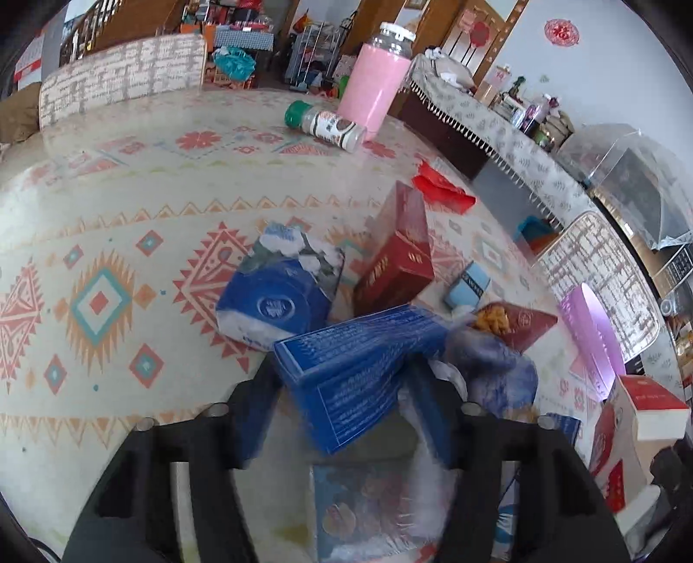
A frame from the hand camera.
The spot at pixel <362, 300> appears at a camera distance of 0.161 metres.
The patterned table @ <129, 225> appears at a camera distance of 0.150 metres.
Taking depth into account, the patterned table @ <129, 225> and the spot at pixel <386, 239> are 0.189 metres apart.
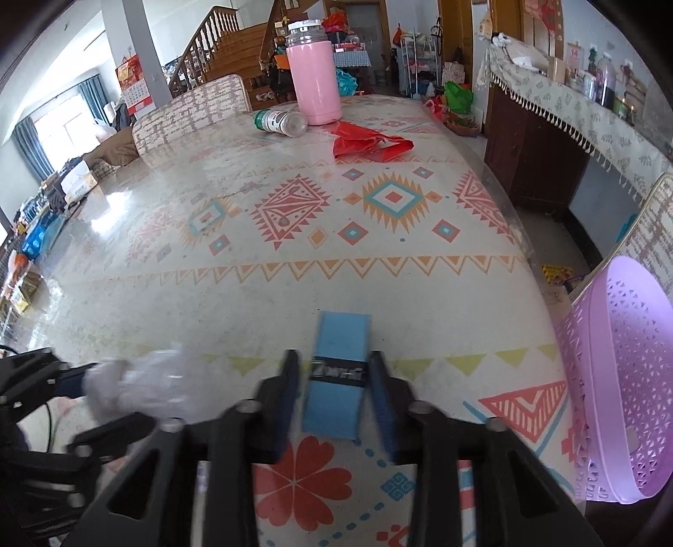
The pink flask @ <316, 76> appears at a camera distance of 0.280 metres.
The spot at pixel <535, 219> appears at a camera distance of 1.176 metres.
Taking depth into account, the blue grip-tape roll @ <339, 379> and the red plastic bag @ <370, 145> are 0.252 metres apart.
